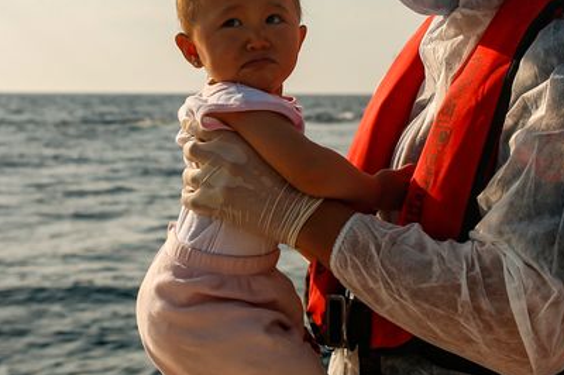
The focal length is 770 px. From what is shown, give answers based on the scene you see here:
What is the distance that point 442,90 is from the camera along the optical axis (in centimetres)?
194

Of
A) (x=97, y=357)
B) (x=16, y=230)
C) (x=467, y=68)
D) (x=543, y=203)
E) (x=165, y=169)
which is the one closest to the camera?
(x=543, y=203)

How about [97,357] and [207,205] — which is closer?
[207,205]

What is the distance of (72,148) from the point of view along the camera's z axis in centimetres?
3751

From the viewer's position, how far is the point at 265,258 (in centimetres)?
184

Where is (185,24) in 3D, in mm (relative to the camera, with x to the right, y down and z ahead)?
(-251, -430, 2031)

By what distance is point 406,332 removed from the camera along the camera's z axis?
181 centimetres

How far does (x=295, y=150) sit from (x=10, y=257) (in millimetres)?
12772

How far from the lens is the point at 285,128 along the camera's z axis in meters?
1.76

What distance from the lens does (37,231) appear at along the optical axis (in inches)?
624

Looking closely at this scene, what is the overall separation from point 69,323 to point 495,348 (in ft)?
29.4

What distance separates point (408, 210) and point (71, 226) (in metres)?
15.4

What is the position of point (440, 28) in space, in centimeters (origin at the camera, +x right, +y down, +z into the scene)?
(43, -43, 201)

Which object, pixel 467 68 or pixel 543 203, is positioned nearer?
pixel 543 203

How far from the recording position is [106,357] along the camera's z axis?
882 cm

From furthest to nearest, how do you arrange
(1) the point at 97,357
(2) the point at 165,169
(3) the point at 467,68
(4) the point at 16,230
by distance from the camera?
1. (2) the point at 165,169
2. (4) the point at 16,230
3. (1) the point at 97,357
4. (3) the point at 467,68

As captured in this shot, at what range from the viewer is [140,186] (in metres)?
23.1

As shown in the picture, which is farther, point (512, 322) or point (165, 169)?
point (165, 169)

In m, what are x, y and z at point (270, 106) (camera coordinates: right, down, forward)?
(-0.03, -0.19, 1.78)

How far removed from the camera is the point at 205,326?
177 centimetres

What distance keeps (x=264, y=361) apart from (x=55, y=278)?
10946 mm

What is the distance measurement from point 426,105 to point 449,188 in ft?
1.67

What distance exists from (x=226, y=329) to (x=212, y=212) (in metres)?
0.26
